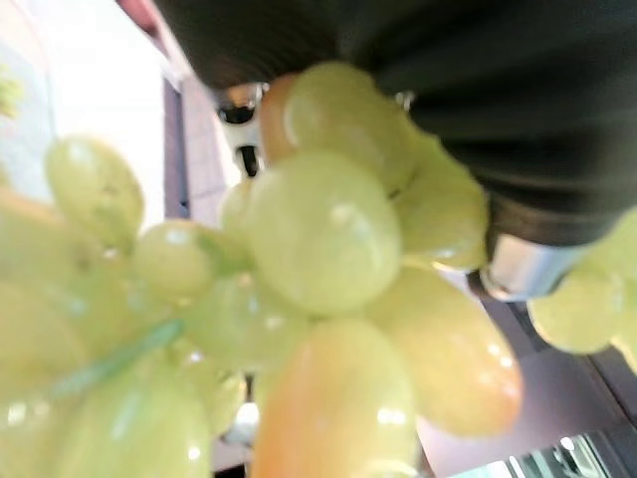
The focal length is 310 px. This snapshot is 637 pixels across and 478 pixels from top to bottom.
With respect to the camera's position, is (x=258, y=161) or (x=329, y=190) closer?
(x=329, y=190)

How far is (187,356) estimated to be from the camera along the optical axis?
63 millimetres

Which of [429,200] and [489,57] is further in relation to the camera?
[429,200]

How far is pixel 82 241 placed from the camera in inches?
2.67

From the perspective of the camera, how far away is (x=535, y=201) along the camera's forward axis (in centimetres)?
6.0

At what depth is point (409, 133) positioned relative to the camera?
0.206 ft

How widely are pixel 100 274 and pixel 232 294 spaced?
1.00 inches

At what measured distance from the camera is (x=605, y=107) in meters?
0.033

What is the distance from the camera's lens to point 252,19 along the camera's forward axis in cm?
4.7

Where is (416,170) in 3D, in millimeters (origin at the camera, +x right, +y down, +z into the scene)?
(21, -19, 68)

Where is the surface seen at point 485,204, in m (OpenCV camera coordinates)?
(0.037, -0.012, 0.070)

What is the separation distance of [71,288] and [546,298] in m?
0.110

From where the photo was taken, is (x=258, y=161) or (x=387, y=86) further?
(x=258, y=161)

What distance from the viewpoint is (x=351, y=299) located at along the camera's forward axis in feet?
0.206

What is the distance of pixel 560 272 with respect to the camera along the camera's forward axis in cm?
7.3

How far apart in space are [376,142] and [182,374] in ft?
0.196

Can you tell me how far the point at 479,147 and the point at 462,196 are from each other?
0.015 metres

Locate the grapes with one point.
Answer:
(319,249)
